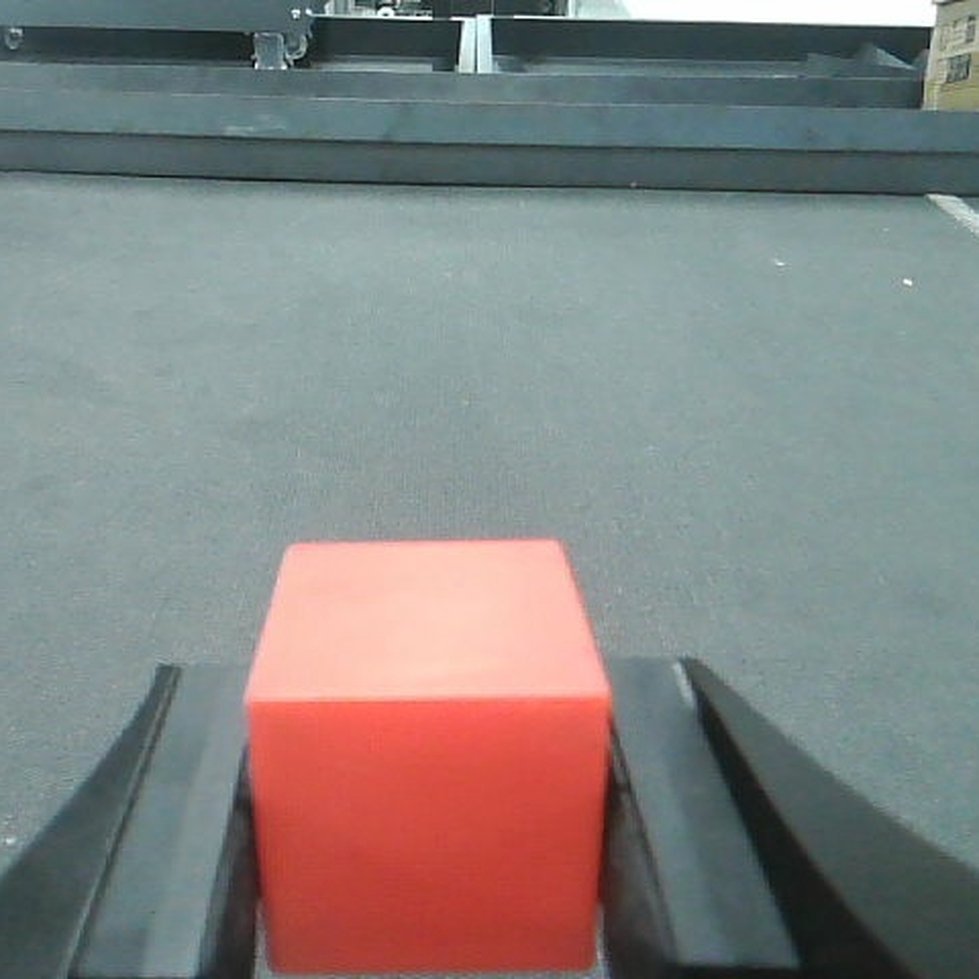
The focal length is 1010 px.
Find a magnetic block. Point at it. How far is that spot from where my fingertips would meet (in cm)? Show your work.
Where the fingertips would meet: pixel (417, 705), depth ≈ 12.0 cm
Magnetic block: pixel (427, 757), depth ≈ 10.1 cm
Forward = object depth - fingertip depth = 10.1 - 12.0 = -1.9 cm
Right of the fingertips ≈ 0.1 cm
Down from the fingertips ≈ 0.1 cm
Distance = √(forward² + right² + down²) = √((-1.9)² + 0.1² + 0.1²) = 1.9 cm
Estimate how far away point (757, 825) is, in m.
0.083
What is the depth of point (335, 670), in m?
0.094
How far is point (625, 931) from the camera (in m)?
0.104
